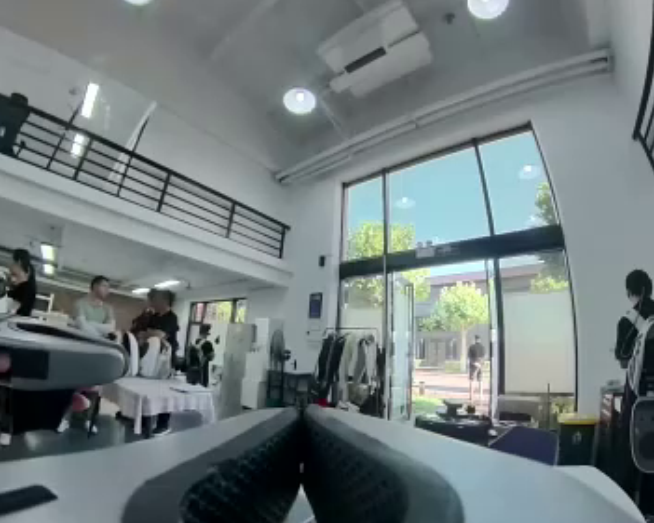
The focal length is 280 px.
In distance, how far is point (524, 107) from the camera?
415.6cm

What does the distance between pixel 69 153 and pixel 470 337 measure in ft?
23.841

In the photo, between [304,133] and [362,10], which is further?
[304,133]

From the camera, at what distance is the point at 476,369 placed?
4.151m

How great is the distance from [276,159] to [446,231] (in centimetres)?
450.3

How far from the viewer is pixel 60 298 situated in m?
6.707

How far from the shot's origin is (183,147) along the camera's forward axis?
5231 millimetres

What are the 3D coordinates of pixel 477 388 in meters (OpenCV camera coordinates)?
(2.444, 1.998, 4.048)

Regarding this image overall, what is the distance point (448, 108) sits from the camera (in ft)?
15.258

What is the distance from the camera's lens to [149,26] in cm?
410.6

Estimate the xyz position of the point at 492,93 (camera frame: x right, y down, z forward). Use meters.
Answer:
(2.907, -2.897, 4.189)

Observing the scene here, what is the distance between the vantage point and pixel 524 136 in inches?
173.50

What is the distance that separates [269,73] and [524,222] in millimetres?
5756

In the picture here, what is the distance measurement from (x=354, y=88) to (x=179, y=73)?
3.702 m

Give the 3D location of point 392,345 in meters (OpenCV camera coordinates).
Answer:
(1.183, 1.498, 4.918)

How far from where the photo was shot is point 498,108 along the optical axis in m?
4.411

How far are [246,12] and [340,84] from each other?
228.4 cm

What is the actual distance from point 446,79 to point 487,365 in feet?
17.288

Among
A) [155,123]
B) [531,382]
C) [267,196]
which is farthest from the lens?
[267,196]

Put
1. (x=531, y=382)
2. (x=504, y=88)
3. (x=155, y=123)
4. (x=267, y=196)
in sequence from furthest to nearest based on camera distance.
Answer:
1. (x=267, y=196)
2. (x=155, y=123)
3. (x=504, y=88)
4. (x=531, y=382)

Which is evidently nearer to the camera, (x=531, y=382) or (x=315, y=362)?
(x=531, y=382)

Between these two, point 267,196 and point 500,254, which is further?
point 267,196

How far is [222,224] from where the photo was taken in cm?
575.5
